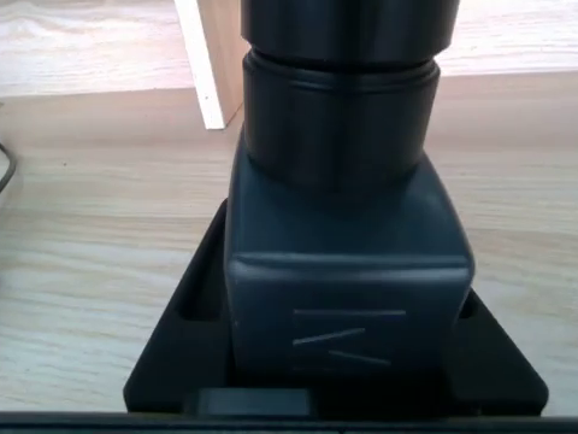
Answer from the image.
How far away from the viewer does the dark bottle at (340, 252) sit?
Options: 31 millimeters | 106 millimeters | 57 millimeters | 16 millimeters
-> 57 millimeters
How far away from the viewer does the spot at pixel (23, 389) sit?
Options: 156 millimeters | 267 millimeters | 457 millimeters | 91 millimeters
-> 156 millimeters
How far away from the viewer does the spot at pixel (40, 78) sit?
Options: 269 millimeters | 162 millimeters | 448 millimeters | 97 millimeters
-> 448 millimeters
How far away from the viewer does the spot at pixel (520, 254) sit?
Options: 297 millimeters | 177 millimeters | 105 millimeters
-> 177 millimeters
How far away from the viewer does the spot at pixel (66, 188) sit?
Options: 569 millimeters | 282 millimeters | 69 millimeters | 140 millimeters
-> 282 millimeters
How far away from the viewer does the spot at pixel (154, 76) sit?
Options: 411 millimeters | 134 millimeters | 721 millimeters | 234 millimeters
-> 411 millimeters
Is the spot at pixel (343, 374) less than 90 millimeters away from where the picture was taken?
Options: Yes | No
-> Yes
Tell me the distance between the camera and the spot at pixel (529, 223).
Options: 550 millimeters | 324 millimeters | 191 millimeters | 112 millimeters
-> 191 millimeters
